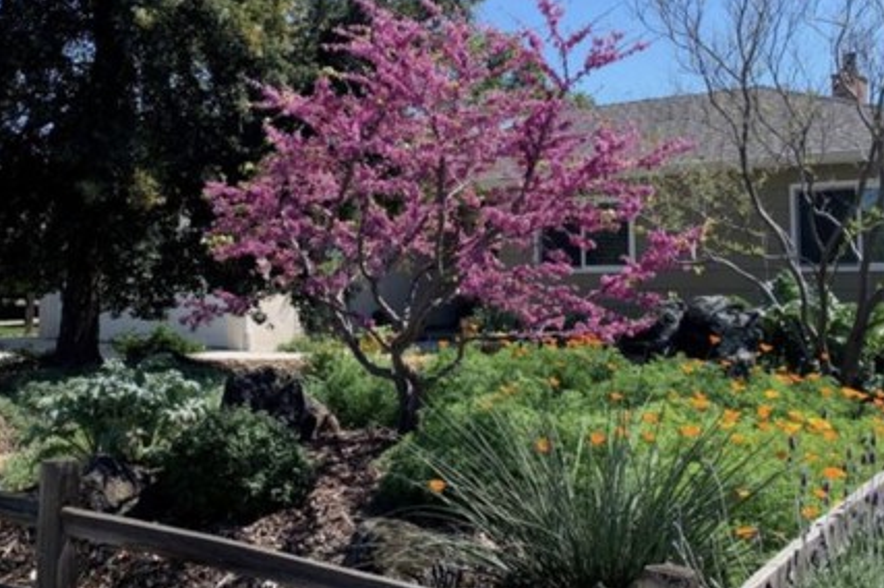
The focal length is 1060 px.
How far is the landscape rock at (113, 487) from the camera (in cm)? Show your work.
Endpoints: (81, 484), (144, 484)
Physical span ≈ 32.4 cm
Apparent span = 144 - 81 = 63 px
Distance from the camera = focal length * physical span / apparent span = 1060 * 32.4 / 63 = 545.1 cm
